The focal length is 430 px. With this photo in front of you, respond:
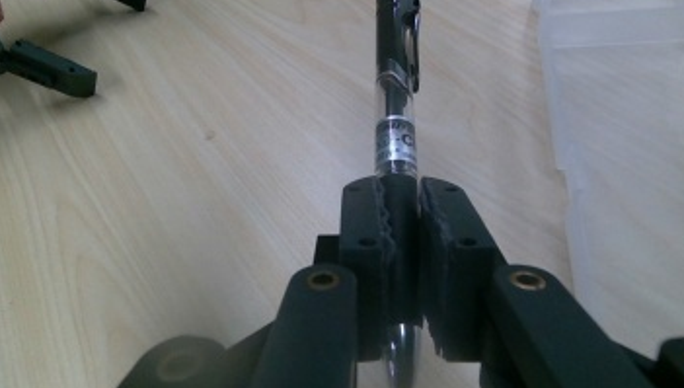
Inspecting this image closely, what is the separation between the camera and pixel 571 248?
6.04 inches

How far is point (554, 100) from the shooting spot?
19.0 cm

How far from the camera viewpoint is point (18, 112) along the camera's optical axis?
0.27 meters

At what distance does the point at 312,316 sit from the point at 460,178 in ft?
0.43

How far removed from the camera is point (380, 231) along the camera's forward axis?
8.1 cm

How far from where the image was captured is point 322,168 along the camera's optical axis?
7.79 inches

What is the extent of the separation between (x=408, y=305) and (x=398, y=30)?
0.297ft

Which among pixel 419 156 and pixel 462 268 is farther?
pixel 419 156

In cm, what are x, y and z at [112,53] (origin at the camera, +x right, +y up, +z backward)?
(-15.3, 9.3, -28.7)

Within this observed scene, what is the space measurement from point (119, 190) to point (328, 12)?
157 millimetres

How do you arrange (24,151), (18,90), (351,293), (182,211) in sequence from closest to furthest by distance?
(351,293), (182,211), (24,151), (18,90)

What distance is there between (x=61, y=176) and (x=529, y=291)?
247mm

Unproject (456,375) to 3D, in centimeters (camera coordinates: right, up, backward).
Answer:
(3.9, -6.1, -14.0)

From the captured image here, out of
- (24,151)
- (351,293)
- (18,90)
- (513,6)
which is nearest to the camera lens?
(351,293)

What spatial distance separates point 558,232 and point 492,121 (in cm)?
6.0

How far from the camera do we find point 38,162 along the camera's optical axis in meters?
0.24

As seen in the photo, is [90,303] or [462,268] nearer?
[462,268]

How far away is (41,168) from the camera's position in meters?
0.24

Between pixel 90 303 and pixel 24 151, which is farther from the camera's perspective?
pixel 24 151

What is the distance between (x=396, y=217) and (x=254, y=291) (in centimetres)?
9.7

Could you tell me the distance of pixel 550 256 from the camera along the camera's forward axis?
154 millimetres

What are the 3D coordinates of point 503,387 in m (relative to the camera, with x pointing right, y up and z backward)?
(0.026, -0.031, -0.066)

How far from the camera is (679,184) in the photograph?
0.16 m
